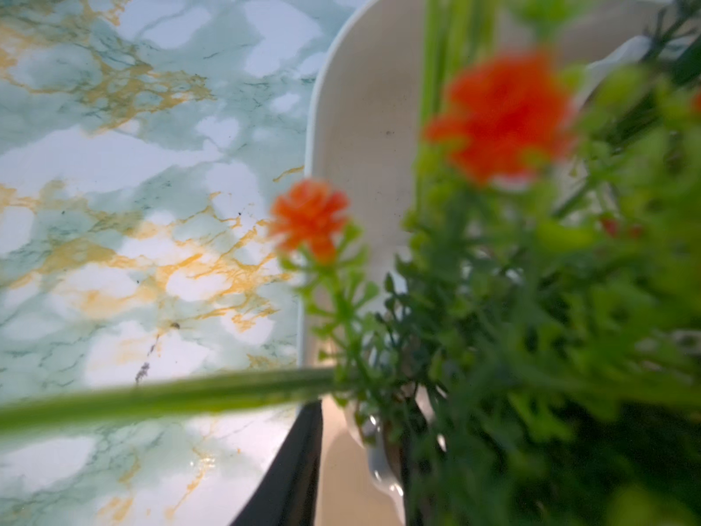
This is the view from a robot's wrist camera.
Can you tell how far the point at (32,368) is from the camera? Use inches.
Approx. 5.8 in
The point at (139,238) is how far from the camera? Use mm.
Approx. 148 mm
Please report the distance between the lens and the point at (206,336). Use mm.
Approx. 159 mm
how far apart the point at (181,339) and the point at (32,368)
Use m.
Approx. 0.069 m
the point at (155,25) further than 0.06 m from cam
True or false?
True
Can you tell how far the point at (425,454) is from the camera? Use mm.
Approx. 72 mm
